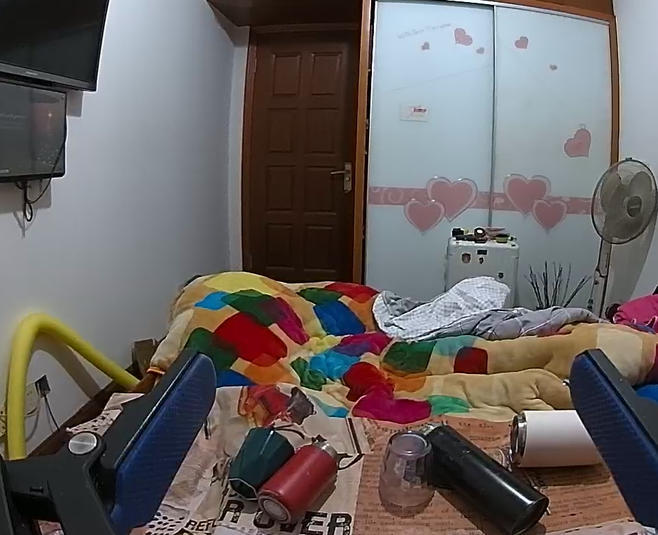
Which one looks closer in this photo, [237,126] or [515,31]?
[515,31]

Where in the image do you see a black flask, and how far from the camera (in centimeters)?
(486,479), 43.7 centimeters

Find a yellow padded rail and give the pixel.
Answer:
[18,376]

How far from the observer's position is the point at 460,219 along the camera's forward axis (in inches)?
89.69

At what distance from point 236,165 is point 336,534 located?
2.881 metres

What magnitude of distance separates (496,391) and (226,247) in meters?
2.551

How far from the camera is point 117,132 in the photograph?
1.617m

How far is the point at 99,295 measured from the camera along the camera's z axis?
1.593 meters

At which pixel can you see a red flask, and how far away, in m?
[299, 479], 0.471 m

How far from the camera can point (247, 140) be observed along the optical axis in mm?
2972

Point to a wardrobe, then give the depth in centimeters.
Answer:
(489, 133), 214.6 centimeters

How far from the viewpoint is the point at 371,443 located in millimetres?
718

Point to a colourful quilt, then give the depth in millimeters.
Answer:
(392, 348), 1072 millimeters

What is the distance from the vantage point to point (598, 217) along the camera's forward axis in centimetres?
167.6

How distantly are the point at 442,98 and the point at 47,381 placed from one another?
2.309 meters

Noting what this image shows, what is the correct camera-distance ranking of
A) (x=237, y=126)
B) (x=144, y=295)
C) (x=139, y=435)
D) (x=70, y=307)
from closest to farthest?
(x=139, y=435)
(x=70, y=307)
(x=144, y=295)
(x=237, y=126)

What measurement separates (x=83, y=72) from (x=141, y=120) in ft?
1.925

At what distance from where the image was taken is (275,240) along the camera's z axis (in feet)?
10.249

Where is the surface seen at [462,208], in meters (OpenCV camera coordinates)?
(0.740, -0.326, 2.264)

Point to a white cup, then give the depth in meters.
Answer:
(555, 439), 0.468 meters

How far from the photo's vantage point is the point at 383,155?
2279 millimetres

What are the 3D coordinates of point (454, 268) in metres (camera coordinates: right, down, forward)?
(0.611, 0.009, 2.019)

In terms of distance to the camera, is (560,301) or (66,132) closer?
(66,132)
